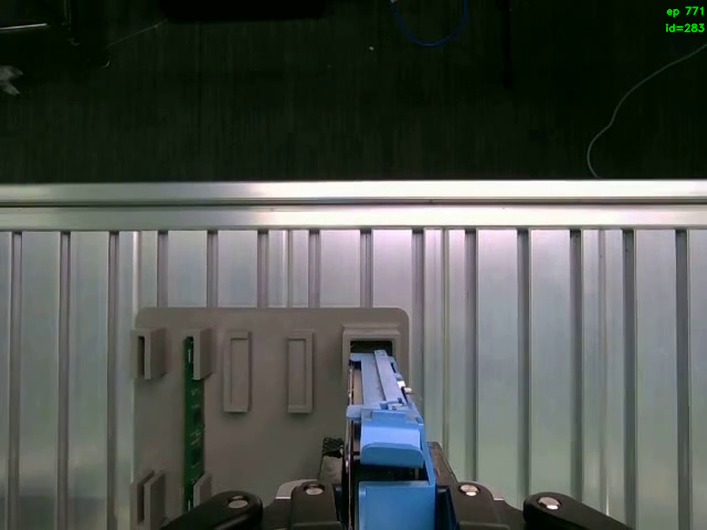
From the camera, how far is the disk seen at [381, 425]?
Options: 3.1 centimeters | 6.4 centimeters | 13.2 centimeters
13.2 centimeters
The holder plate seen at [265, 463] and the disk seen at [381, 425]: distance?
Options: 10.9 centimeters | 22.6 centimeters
22.6 centimeters
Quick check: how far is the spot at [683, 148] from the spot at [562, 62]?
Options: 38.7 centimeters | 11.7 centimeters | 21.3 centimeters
38.7 centimeters
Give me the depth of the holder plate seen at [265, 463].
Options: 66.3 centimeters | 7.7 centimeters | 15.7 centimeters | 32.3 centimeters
32.3 centimeters
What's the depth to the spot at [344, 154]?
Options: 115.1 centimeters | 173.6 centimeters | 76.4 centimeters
115.1 centimeters
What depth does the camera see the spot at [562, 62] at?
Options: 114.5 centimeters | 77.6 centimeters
114.5 centimeters
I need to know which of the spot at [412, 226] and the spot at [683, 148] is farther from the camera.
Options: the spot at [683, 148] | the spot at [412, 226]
the spot at [683, 148]
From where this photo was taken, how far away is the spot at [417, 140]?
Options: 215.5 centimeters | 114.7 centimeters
114.7 centimeters
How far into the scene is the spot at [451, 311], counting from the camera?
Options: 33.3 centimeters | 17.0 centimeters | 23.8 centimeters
33.3 centimeters
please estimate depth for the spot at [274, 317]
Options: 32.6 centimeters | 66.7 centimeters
32.6 centimeters
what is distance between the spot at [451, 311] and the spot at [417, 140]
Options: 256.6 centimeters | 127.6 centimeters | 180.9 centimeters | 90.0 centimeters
90.0 centimeters
